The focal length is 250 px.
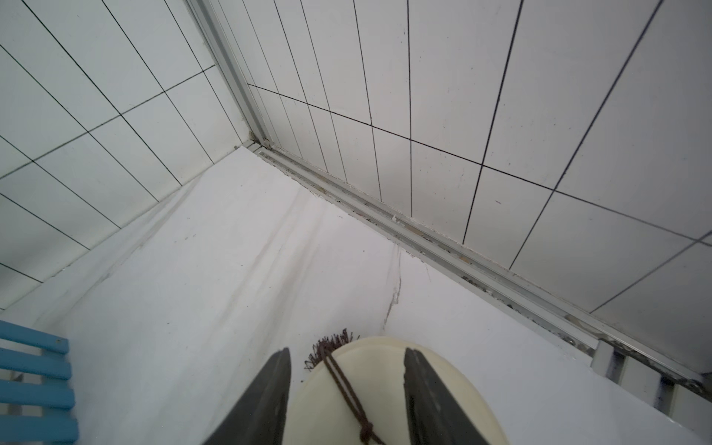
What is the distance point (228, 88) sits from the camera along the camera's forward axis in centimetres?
51.1

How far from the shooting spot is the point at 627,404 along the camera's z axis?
184 millimetres

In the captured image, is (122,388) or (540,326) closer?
(540,326)

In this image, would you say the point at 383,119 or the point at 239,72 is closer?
the point at 383,119

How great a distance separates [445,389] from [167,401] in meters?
0.306

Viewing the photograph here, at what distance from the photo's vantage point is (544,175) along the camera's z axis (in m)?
0.209

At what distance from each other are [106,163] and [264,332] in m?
0.411

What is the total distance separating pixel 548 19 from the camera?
5.93 inches

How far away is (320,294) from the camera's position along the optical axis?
29.2 centimetres

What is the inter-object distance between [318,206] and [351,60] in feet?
0.610

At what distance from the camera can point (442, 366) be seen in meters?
0.134

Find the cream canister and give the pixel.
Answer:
(385, 396)

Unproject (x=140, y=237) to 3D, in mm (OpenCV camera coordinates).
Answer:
(-350, 24, 423)

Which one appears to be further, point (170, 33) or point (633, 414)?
point (170, 33)

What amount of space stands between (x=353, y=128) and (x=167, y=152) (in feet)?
1.243

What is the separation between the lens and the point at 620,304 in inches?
9.09

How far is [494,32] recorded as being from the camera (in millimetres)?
173

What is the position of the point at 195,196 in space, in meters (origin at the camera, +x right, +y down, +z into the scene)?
(-0.277, -0.045, 0.460)
